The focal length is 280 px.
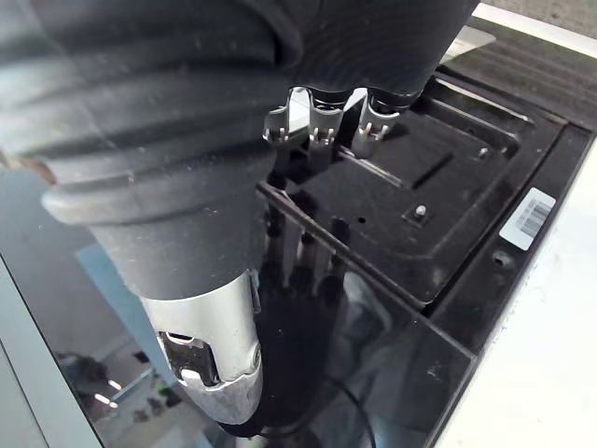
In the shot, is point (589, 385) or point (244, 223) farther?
point (589, 385)

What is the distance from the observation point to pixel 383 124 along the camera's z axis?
14.3 centimetres

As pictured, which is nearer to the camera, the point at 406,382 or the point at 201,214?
the point at 201,214

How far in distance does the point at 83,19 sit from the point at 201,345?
59 mm

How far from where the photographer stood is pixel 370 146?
15.1 centimetres

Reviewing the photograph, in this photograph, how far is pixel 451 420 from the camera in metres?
0.100

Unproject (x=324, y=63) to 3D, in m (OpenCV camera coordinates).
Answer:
(0.007, -0.037, 0.061)

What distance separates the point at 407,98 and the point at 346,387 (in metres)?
0.106

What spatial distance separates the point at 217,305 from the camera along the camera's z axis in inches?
2.36

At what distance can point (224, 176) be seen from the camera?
4.7 centimetres

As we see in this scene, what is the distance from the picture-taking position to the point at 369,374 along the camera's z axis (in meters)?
0.098

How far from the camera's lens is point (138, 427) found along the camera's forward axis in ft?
0.343

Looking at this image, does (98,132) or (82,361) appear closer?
(98,132)

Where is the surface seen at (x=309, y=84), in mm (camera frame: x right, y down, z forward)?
(4, -35, 66)

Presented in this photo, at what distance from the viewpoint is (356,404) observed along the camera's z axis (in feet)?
0.308

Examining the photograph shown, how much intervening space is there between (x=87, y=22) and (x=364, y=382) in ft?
0.360

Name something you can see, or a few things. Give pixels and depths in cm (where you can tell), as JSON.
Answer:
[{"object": "dishwasher", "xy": [438, 178]}, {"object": "shiny door panel", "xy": [392, 355], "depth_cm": 10.5}]

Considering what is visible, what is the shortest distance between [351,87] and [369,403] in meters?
0.096
